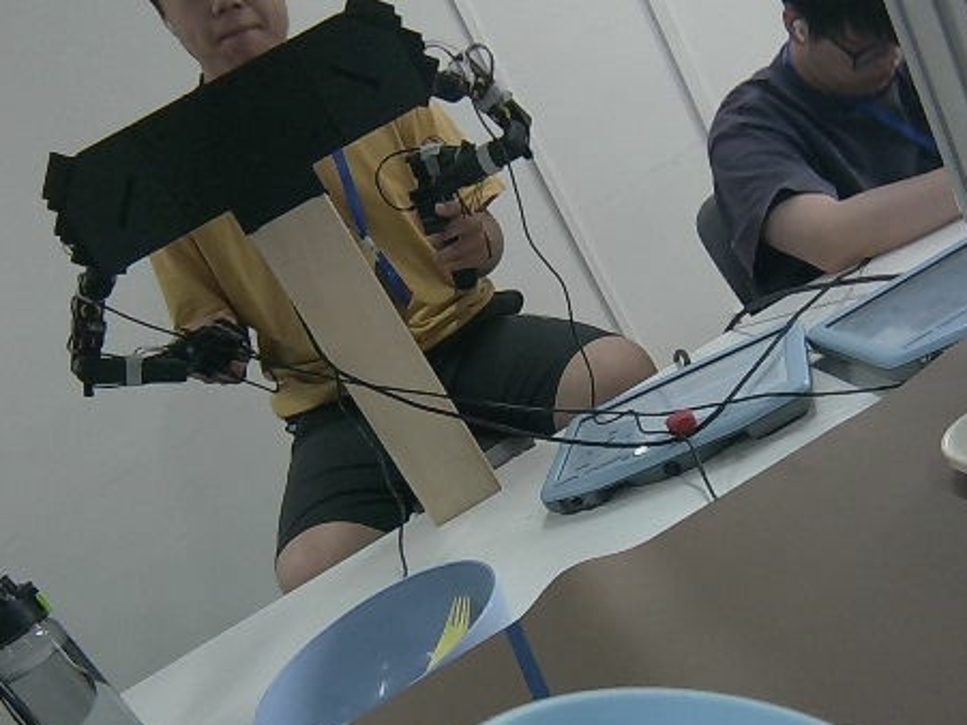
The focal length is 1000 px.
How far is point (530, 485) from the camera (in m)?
1.15
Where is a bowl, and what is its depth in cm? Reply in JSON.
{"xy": [369, 653], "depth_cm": 77.2}
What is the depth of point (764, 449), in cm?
89.6
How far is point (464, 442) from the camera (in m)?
1.17
